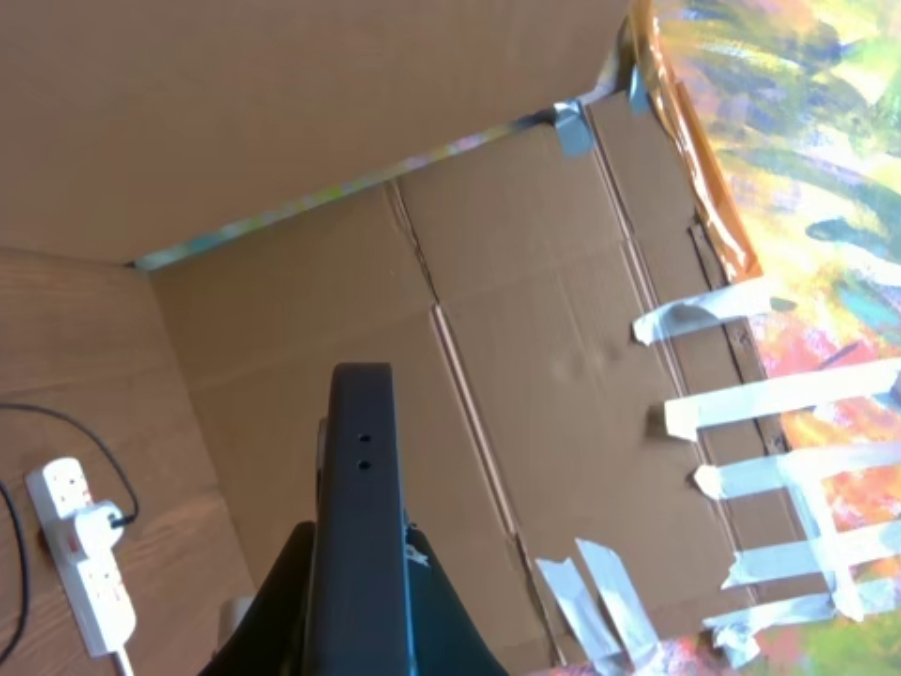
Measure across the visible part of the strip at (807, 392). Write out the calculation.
Actual size: about 33.8 cm
Edge pixels: (665, 424), (899, 372)
Size in the image = sqrt((899 - 665)^2 + (424 - 372)^2) = 240 px
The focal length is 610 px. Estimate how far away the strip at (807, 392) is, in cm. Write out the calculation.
Distance = focal length * actual size / size in the image = 610 * 33.8 / 240 = 85.9 cm
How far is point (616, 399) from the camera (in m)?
0.927
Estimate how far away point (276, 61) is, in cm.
51.9
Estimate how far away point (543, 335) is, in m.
0.937
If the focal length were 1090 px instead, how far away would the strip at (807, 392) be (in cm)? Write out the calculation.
Distance = focal length * actual size / size in the image = 1090 * 33.8 / 240 = 153.5 cm
